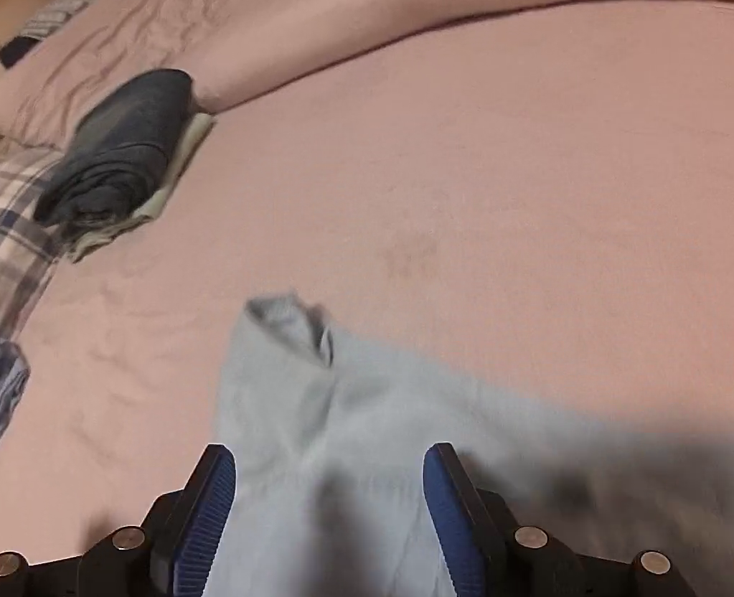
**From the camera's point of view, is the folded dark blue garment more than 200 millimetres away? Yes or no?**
yes

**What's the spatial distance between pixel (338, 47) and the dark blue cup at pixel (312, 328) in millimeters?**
No dark blue cup in view, so I can't say.

